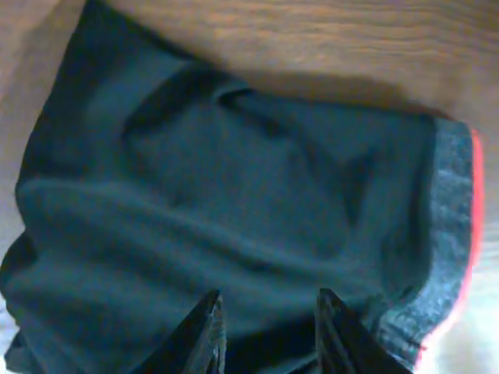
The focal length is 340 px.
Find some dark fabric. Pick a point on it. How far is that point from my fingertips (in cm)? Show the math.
Where the fingertips would meet: pixel (270, 307), depth: about 9.5 cm
Dark fabric: pixel (204, 185), depth: about 19.5 cm
Forward = object depth - fingertip depth = 19.5 - 9.5 = 10.0 cm
Right of the fingertips: about -3.9 cm
Down from the fingertips: about -3.5 cm
Straight-line distance = sqrt(forward^2 + right^2 + down^2) = sqrt(10.0^2 + (-3.9)^2 + (-3.5)^2) = 11.3 cm
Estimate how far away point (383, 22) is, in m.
0.20
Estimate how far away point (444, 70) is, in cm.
22.8
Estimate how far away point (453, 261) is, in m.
0.24
